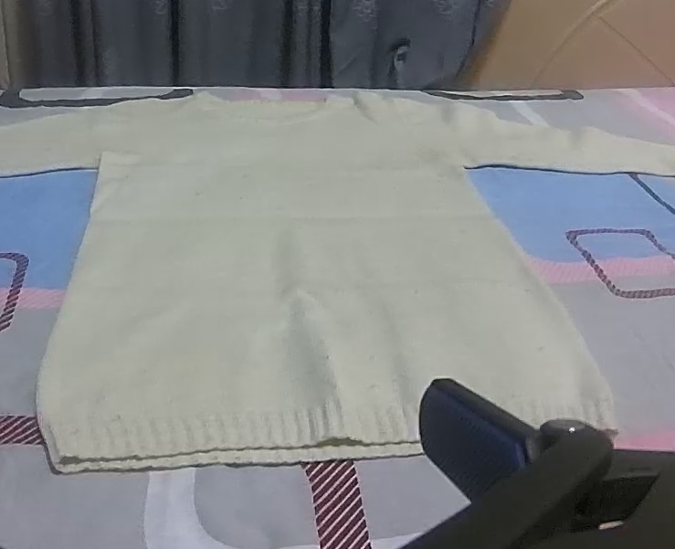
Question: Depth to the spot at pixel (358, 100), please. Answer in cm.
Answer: about 85.0 centimeters

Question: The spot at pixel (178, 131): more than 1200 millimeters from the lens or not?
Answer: no

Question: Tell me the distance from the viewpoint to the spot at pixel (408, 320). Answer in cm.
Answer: about 49.2 centimeters

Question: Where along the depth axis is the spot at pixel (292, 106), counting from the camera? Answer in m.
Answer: about 0.823 meters

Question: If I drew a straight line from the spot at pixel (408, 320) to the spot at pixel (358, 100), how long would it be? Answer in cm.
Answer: about 44.0 centimeters

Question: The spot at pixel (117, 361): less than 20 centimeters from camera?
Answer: no

